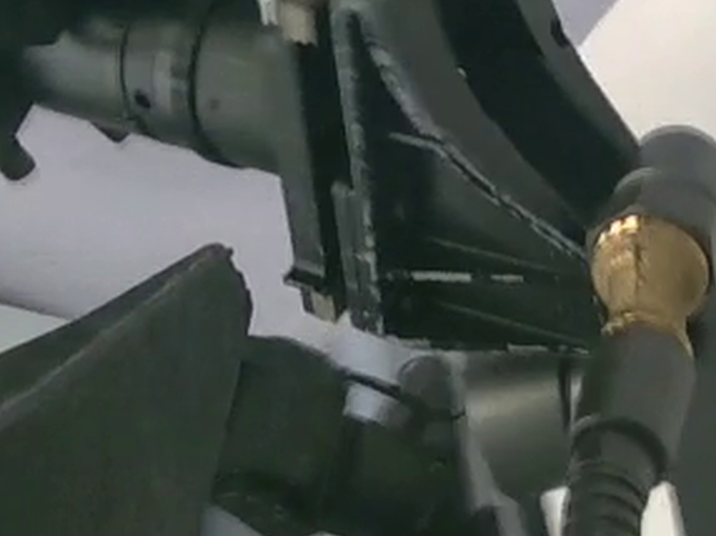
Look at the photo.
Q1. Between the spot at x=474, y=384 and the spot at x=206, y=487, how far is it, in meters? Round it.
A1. 0.16

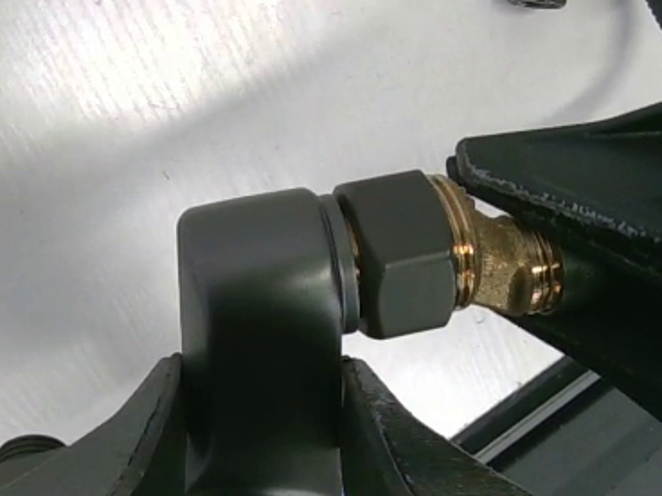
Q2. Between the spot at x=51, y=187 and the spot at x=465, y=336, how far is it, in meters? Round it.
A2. 0.21

